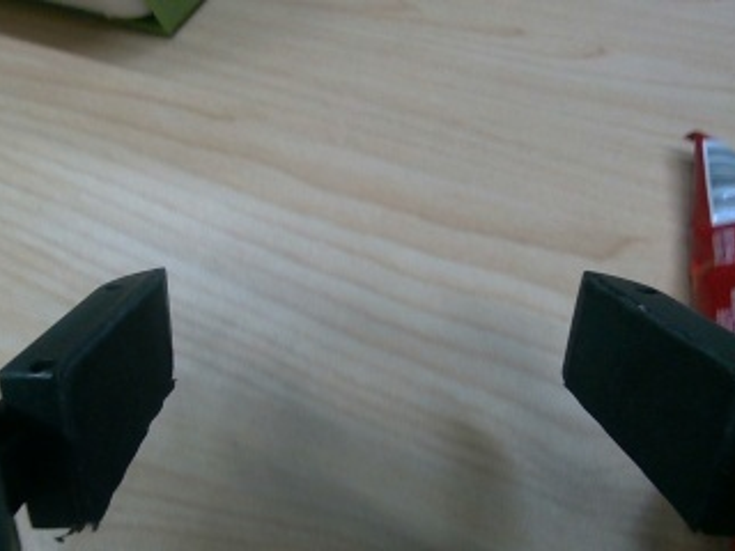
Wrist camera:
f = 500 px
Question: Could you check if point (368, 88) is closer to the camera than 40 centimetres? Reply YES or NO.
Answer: YES

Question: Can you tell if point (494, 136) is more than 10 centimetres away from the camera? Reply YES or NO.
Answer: YES

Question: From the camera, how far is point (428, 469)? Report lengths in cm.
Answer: The depth of point (428, 469) is 11.4 centimetres.

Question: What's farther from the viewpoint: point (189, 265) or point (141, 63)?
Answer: Out of point (189, 265) and point (141, 63), the one further from the camera is point (141, 63).

